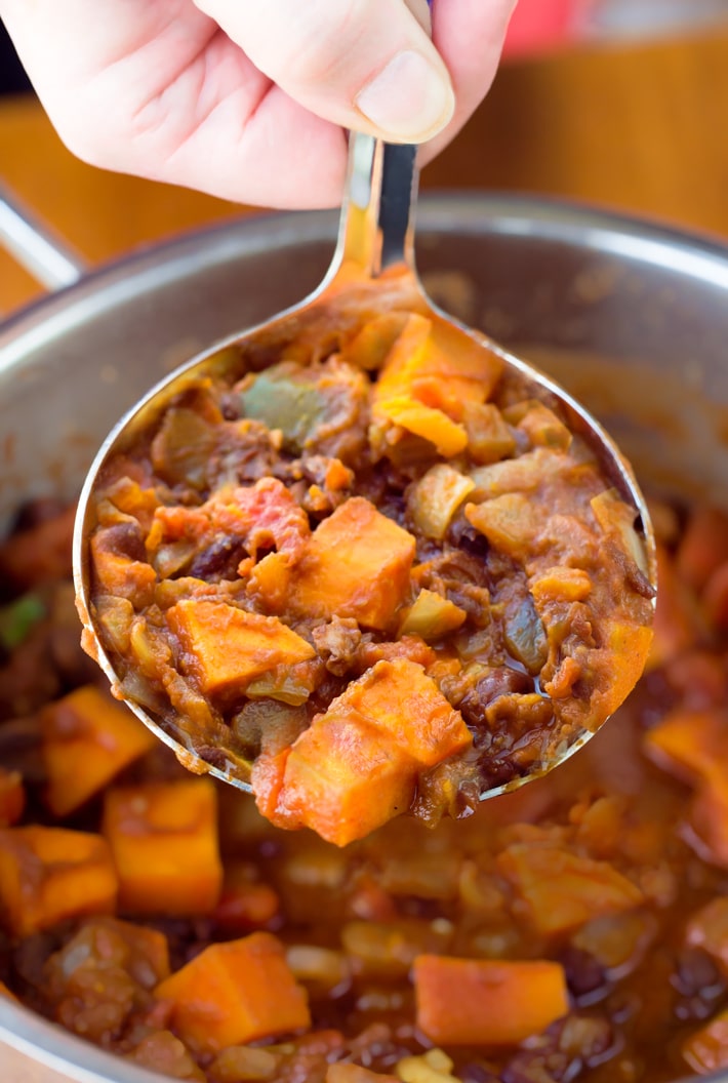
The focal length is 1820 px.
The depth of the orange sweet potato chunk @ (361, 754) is 27.1 cm.
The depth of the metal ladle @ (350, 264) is 32.0 cm.
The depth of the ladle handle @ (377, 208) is 31.1 cm.
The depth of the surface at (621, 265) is 37.8 cm.
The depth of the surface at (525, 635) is 28.8 cm.
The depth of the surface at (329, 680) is 28.2 cm.
